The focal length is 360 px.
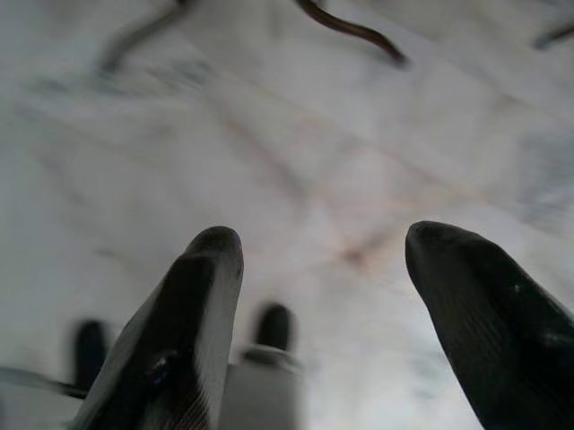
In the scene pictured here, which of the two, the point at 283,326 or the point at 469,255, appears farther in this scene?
the point at 283,326

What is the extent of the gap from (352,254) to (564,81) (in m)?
0.656

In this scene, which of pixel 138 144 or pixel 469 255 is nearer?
pixel 469 255

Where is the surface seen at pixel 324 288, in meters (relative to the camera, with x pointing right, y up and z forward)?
(0.068, -0.144, 0.686)

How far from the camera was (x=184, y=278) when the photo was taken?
0.223 ft

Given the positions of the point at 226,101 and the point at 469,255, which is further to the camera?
the point at 226,101

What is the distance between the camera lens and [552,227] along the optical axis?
77.9 cm

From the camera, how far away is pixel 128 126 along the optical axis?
0.799 meters

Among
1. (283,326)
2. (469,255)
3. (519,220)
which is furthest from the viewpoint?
(519,220)

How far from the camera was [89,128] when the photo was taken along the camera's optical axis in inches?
31.41

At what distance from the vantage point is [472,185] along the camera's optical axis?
0.781 m

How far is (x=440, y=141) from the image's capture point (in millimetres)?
793

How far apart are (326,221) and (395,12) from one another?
0.540 meters

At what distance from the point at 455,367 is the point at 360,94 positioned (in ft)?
2.628

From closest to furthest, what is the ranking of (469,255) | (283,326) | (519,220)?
(469,255)
(283,326)
(519,220)

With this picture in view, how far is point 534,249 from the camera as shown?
770 millimetres

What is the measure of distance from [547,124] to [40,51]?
116.8 centimetres

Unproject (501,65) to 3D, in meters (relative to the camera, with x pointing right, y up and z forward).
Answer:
(0.496, 0.344, 0.834)

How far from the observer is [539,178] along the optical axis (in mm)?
792

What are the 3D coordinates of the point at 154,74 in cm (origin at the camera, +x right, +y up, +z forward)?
(-30.5, 31.7, 81.8)

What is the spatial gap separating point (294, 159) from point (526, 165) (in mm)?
512

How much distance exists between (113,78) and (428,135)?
720 mm

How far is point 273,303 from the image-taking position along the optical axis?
0.674 m
